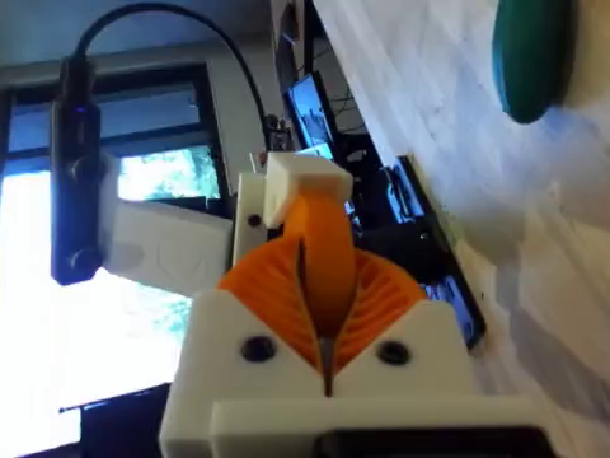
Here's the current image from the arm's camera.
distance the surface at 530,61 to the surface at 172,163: 2.97 m.
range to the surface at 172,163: 3.02 m.
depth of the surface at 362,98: 0.61 m.
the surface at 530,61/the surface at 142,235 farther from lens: The surface at 142,235.
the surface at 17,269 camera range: 2.60 m.
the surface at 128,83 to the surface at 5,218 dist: 1.17 m.
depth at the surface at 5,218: 2.71 m.
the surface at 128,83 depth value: 3.19 m.
